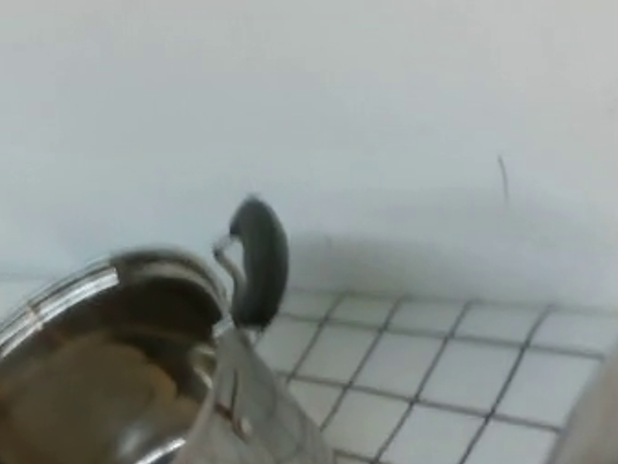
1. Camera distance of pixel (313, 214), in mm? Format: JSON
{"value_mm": 622}
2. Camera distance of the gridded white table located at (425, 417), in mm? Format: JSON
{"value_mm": 571}
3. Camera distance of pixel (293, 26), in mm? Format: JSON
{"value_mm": 513}
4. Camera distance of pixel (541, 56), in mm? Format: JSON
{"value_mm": 454}
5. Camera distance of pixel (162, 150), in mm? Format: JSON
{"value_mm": 649}
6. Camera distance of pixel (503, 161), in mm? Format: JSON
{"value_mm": 514}
